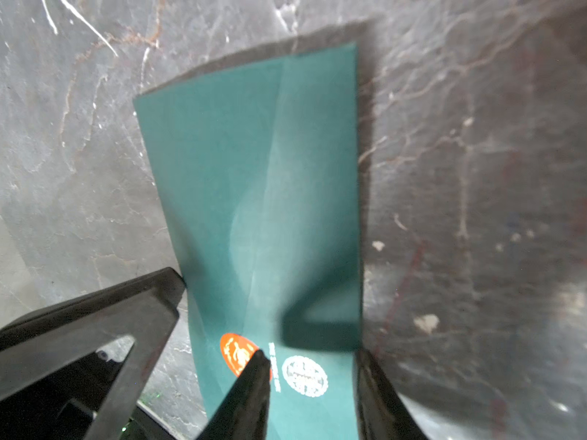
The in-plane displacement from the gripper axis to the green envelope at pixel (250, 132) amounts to 2 cm to the left and 8 cm up.
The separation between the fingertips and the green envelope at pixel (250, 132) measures 8 cm.
